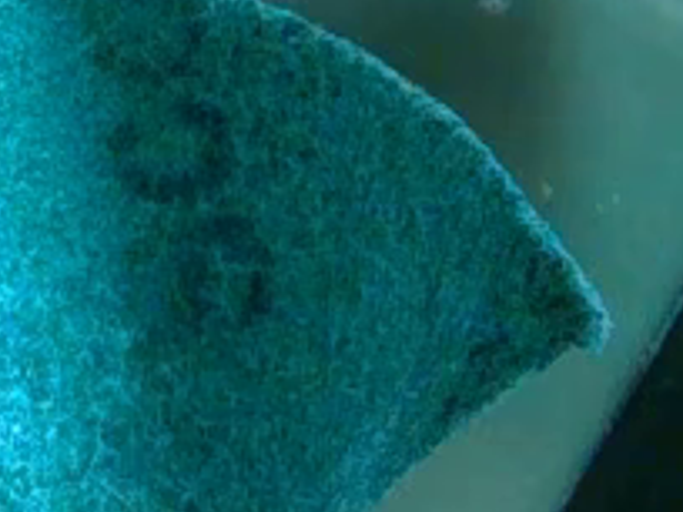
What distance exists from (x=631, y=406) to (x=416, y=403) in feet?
0.62

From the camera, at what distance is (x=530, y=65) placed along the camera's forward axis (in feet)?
0.92

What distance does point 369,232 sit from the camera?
8.6 cm

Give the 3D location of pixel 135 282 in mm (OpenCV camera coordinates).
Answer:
(-15, 2, 78)

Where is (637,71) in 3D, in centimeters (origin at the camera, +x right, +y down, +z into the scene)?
(7.0, -4.5, 28.7)

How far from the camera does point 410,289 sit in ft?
0.28

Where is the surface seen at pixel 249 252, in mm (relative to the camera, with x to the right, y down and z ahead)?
(-7, 0, 81)

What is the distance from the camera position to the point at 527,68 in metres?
0.28

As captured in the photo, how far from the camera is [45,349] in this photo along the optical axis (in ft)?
0.25

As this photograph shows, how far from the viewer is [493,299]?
0.09 m

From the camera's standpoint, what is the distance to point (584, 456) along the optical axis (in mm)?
261

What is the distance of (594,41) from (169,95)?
0.711 feet

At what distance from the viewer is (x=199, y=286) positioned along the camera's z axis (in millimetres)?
79

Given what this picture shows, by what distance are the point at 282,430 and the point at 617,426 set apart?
199mm

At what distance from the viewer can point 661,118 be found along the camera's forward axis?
0.29m

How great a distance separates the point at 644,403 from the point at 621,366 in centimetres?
1.1

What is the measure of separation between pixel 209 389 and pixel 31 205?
0.065 feet
